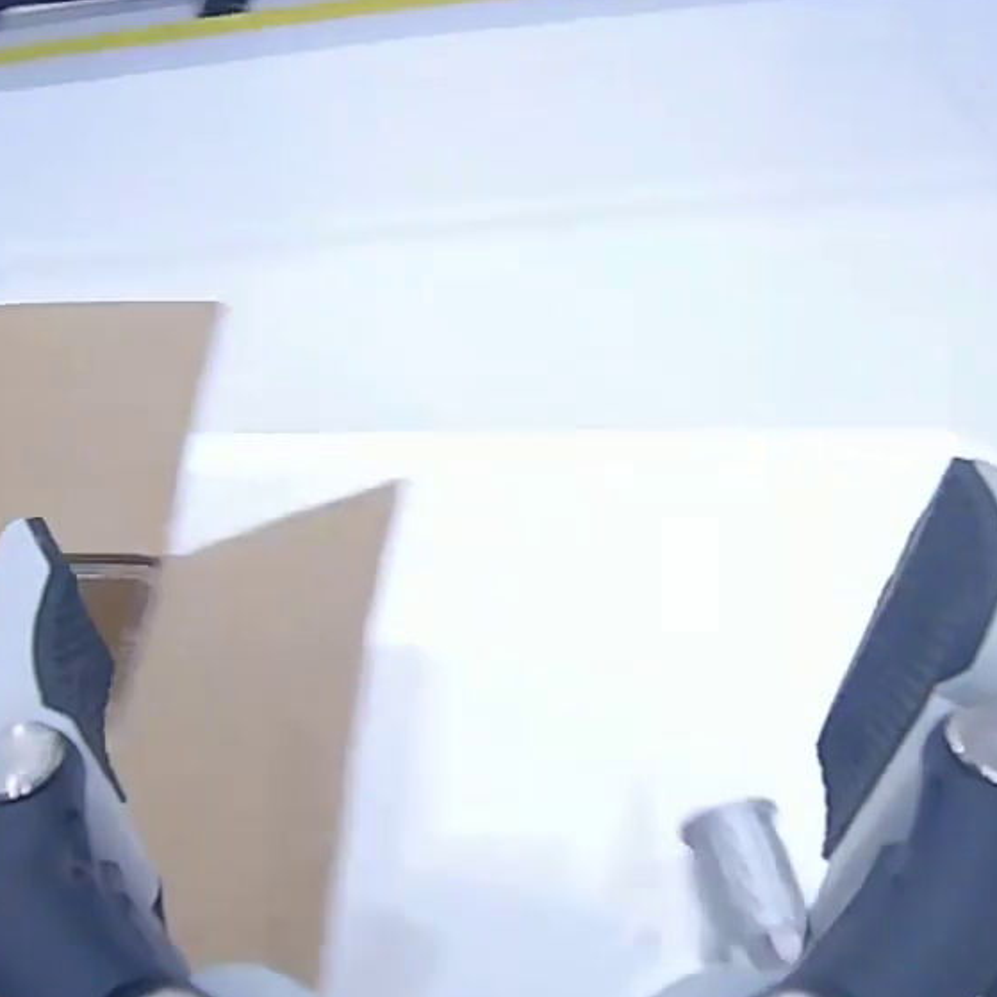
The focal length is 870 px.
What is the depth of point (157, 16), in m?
2.252
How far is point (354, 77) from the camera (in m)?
1.954
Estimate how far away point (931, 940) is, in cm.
6.6
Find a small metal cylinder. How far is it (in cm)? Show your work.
Pixel: (741, 873)
Edge pixels: (698, 897), (797, 879)
Size in the image = √((797 − 698)² + (897 − 879)²) = 101 px
Physical size ≈ 4.3 cm
Depth = focal length × physical size ÷ size in the image = 870 × 4.3 ÷ 101 = 37.0 cm
